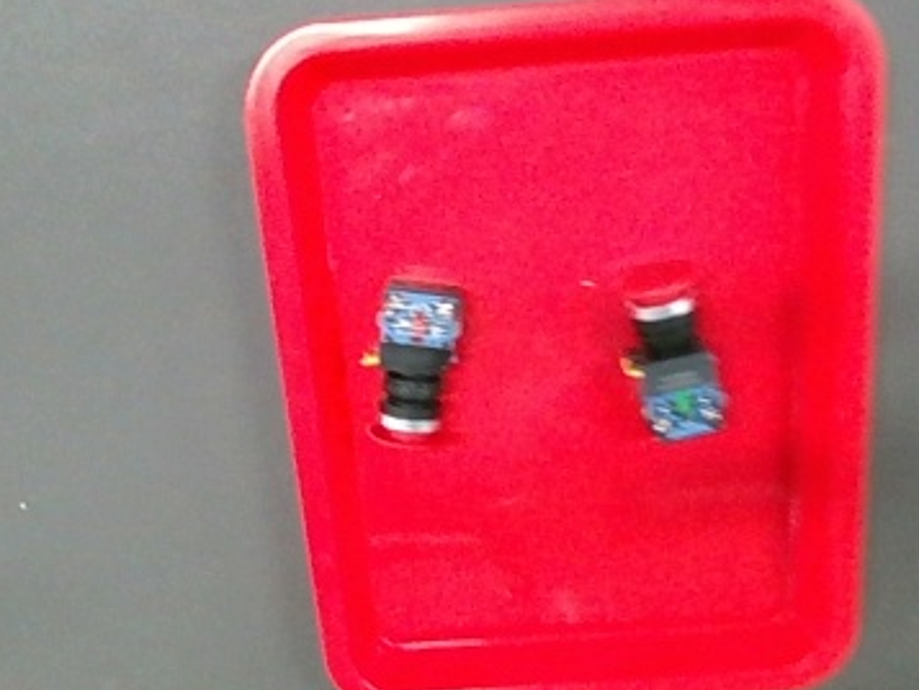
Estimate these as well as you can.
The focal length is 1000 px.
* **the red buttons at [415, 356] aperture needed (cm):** 3.4
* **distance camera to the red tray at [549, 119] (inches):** 17.3
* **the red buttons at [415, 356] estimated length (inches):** 2.7
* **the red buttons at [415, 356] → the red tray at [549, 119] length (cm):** 12.0
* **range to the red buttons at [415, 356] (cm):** 45.2
